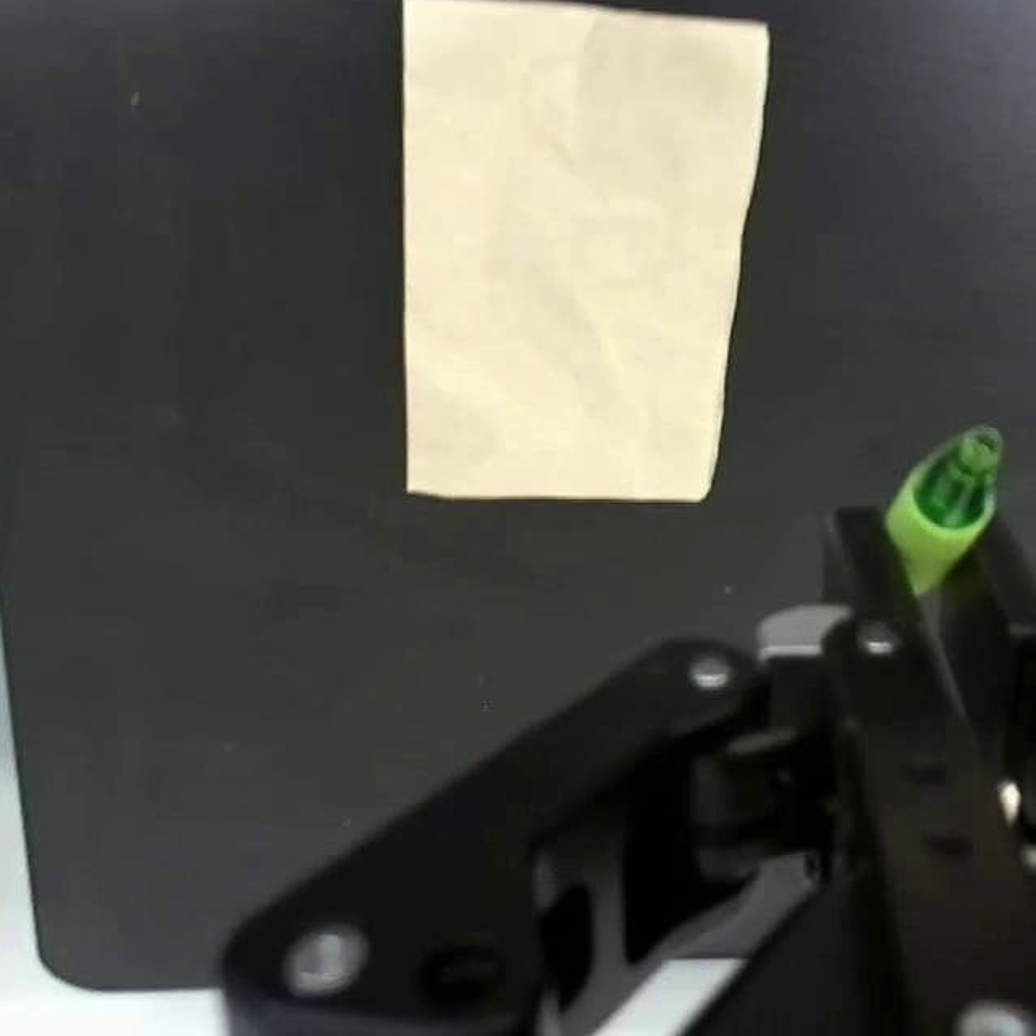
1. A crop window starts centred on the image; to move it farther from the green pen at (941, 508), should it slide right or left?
left
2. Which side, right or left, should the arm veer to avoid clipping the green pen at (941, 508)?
left
